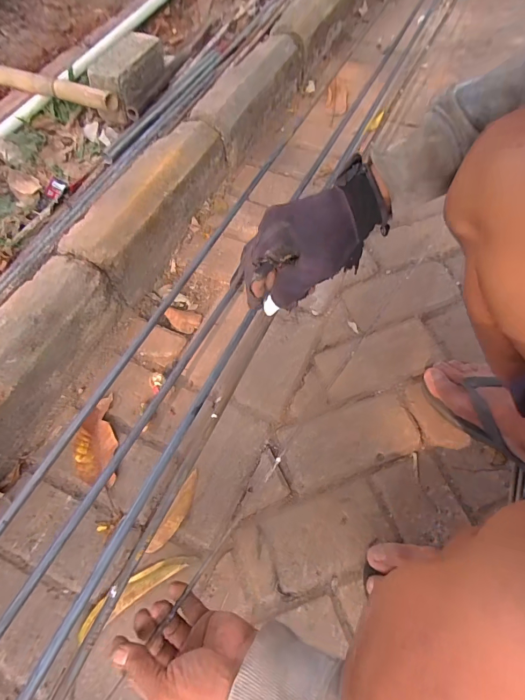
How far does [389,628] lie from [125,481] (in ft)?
1.605

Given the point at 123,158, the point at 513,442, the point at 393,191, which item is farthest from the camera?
the point at 123,158

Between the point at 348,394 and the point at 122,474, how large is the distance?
360 mm

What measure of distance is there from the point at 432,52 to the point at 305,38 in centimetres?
39.4

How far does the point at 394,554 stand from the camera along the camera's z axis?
0.459m

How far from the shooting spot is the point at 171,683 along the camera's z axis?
319 millimetres

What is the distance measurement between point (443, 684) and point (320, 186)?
84.7cm

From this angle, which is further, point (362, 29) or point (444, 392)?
point (362, 29)

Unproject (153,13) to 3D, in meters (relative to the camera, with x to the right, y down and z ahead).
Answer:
(-0.297, -0.918, 1.042)

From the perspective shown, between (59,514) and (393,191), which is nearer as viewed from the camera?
(393,191)

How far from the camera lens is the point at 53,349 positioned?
0.561m

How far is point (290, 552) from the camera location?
50.5 cm

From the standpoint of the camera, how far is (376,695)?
12.6 centimetres

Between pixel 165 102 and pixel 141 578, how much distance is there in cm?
93.1

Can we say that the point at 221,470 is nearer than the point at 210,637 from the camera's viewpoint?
No

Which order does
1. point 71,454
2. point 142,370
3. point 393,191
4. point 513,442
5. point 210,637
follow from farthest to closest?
point 142,370, point 71,454, point 513,442, point 210,637, point 393,191

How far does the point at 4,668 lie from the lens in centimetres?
45.1

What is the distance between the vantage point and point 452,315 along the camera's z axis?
66.3 centimetres

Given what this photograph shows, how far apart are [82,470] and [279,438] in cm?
29.0

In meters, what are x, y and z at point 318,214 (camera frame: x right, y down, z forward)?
(0.048, -0.117, 0.330)

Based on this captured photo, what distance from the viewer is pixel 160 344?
650 mm

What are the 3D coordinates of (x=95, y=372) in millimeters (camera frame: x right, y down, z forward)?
(-272, 36, 620)

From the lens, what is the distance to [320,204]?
328 millimetres
